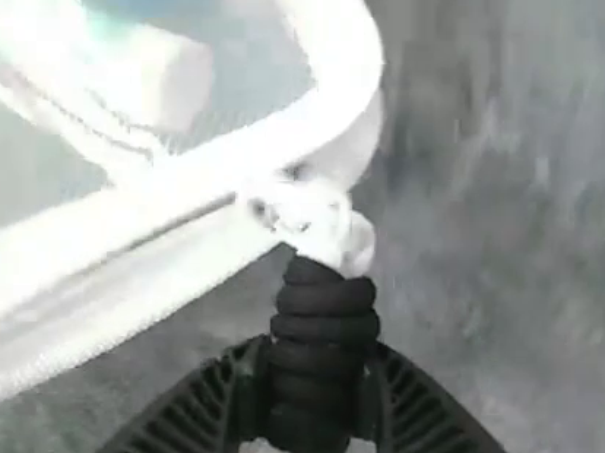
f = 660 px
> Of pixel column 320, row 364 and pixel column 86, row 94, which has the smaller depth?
pixel column 320, row 364
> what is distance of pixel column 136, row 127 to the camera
18.5 cm
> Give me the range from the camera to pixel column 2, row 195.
19.3 cm
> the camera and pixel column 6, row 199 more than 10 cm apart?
yes
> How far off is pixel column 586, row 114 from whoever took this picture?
18.6 cm
